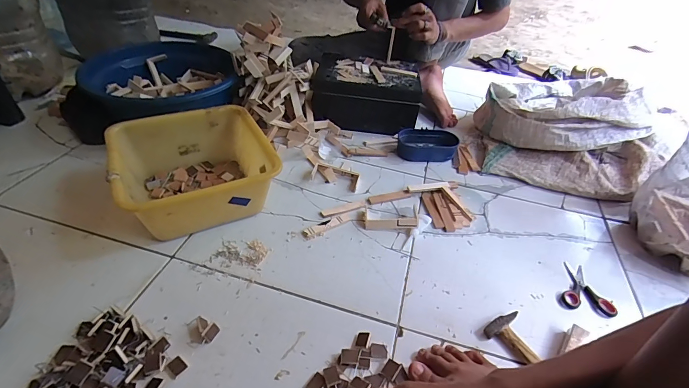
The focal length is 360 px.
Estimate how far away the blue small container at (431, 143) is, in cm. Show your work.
Opposite edges: (396, 145), (458, 147)
Actual size across the view ≈ 15.7 cm
Apparent size = √((458 - 396)² + (147 - 145)²) = 62 px
Distance = focal length × actual size / apparent size = 360 × 15.7 / 62 = 91.2 cm
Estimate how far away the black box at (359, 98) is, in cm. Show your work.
Opposite edges: (311, 85), (422, 99)
Actual size across the view ≈ 31.4 cm
Apparent size = √((422 - 311)² + (99 - 85)²) = 112 px
Distance = focal length × actual size / apparent size = 360 × 31.4 / 112 = 100.9 cm
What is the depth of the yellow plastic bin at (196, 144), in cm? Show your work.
Opposite edges: (107, 170), (282, 170)
Actual size across the view ≈ 34.0 cm
Apparent size = 282 - 107 = 175 px
Distance = focal length × actual size / apparent size = 360 × 34.0 / 175 = 69.9 cm
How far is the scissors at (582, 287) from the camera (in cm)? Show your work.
Opposite edges: (559, 298), (618, 310)
Actual size across the view ≈ 10.8 cm
Apparent size = √((618 - 559)² + (310 - 298)²) = 60 px
Distance = focal length × actual size / apparent size = 360 × 10.8 / 60 = 64.8 cm
